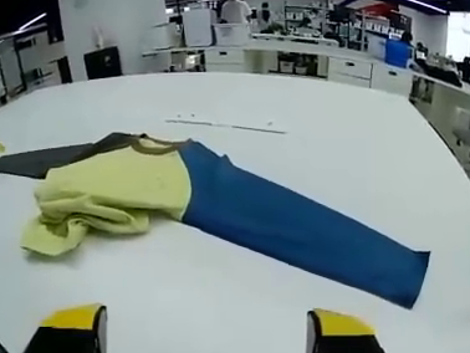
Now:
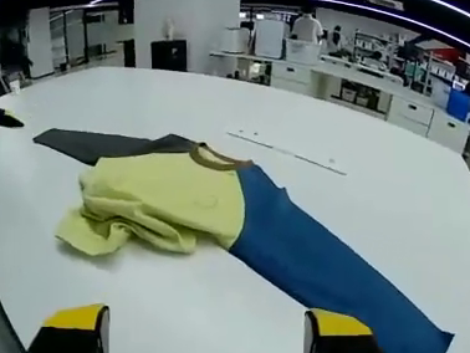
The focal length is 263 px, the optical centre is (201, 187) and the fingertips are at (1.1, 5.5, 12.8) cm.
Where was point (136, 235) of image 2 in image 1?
[92, 227]
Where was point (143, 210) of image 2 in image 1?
[94, 201]
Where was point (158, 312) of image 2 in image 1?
[126, 292]
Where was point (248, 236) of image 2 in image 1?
[198, 205]
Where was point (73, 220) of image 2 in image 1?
[34, 229]
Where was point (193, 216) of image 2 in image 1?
[142, 198]
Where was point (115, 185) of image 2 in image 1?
[64, 187]
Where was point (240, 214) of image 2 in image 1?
[187, 187]
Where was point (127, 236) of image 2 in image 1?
[85, 230]
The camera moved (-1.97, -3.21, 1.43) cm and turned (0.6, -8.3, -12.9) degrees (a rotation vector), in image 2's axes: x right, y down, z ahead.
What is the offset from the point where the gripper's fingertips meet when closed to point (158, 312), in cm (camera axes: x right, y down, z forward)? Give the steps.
Match in image 1: (126, 292)
Lens distortion: too large to triangulate
Depth by eye ~ 24.4 cm
Right of the camera ~ -4.4 cm
Down from the camera ~ 12.7 cm
From the fingertips = (right, down, depth) - fingertips = (-4.4, 12.7, 24.4) - (1.1, 5.5, 12.8) = (-5.5, 7.2, 11.6) cm
Between the fingers? no
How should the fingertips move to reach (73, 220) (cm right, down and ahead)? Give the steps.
Match in image 1: (34, 229)
Lens distortion: too large to triangulate
Depth by eye ~ 32.0 cm
Right of the camera ~ -17.1 cm
Down from the camera ~ 4.4 cm
From the fingertips = (right, down, depth) - fingertips = (-17.1, 4.4, 32.0) - (1.1, 5.5, 12.8) = (-18.2, -1.1, 19.2) cm
Between the fingers? no
